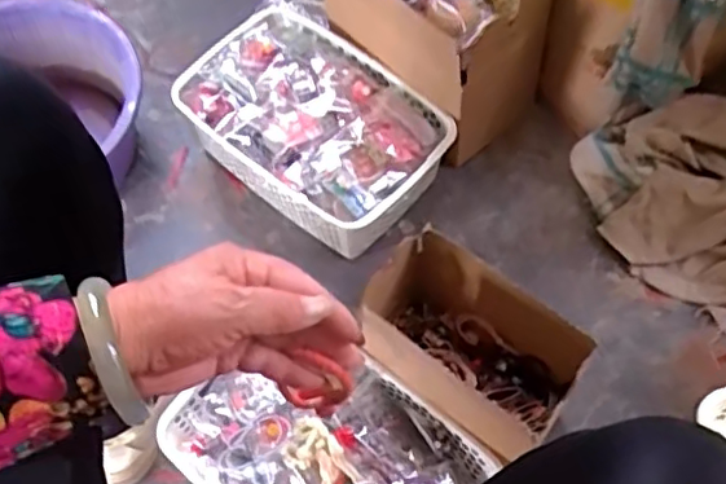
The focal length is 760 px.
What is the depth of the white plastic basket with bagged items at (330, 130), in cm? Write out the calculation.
Endpoints: (207, 50), (411, 207)
Real size: about 29.6 cm
Size in pixels = sqrt((411 - 207)^2 + (207 - 50)^2) = 257 px
Distance = focal length * real size / size in pixels = 760 * 29.6 / 257 = 87.5 cm
